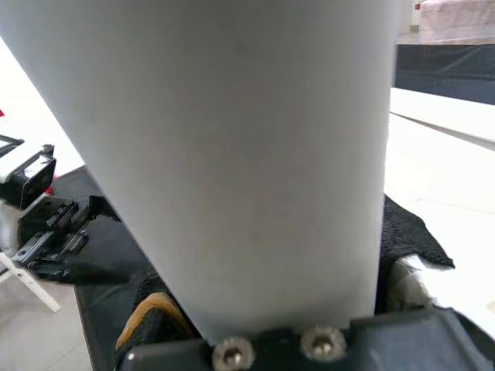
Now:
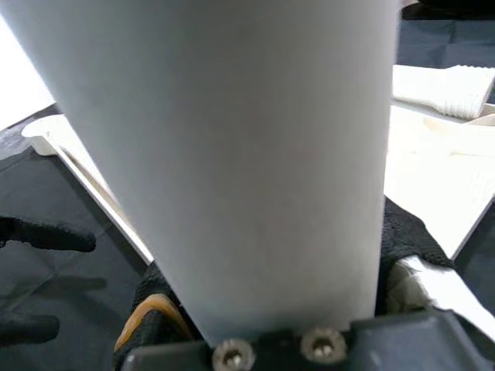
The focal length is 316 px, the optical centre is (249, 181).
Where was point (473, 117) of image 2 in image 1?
out of view
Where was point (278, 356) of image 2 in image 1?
on the gripper
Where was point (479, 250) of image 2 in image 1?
out of view
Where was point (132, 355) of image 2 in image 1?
on the gripper
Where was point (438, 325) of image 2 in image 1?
on the gripper
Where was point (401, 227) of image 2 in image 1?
on the gripper
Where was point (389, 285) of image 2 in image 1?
on the gripper
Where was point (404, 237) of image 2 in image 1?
on the gripper
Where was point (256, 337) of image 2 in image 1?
on the gripper
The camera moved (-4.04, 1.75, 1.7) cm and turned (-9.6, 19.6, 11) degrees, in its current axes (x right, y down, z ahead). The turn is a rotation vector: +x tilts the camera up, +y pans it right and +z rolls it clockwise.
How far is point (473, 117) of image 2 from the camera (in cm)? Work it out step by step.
Match in image 1: out of view, so can't triangulate
Depth ≈ 28.0 cm
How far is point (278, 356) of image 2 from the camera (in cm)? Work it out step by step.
Match in image 1: it moves with the camera, so can't triangulate
Depth ≈ 5.8 cm
